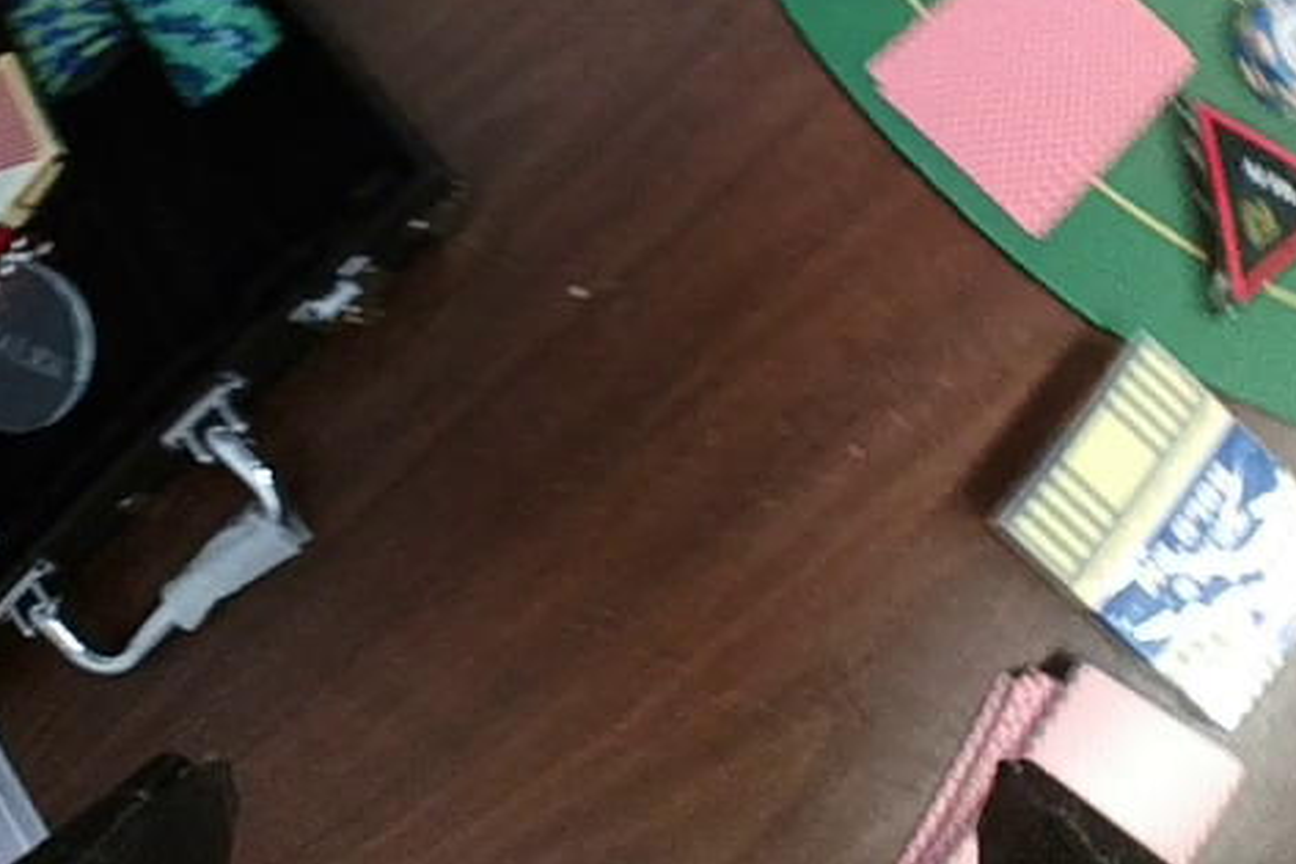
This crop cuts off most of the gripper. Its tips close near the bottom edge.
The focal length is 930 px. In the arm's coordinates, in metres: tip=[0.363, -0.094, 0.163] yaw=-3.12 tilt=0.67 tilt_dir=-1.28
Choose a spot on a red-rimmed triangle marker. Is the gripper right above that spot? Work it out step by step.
Red-rimmed triangle marker: at (1280, 204)
Spot straight below the gripper: (712, 657)
Gap right in the image ≈ 0.176 m
Gap up in the image ≈ 0.118 m
Image right, in the arm's axes = (cos(yaw), sin(yaw)) = (cos(-3.12), sin(-3.12)) = (-1.000, -0.022)
Image up, in the arm's axes = (-sin(yaw), cos(yaw)) = (0.022, -1.000)
Move = gap right × image right + gap up × image up = 0.176 × (-1.000, -0.022) + 0.118 × (0.022, -1.000) = (-0.173, -0.122) m
Goal = tip + move = (0.363, -0.094) + (-0.173, -0.122) = (0.190, -0.216) m
Length of the move = √((-0.173)² + (-0.122)²) = 0.212 m
Lined up (within 0.02 m)? 0.212 ≥ 0.02, so no
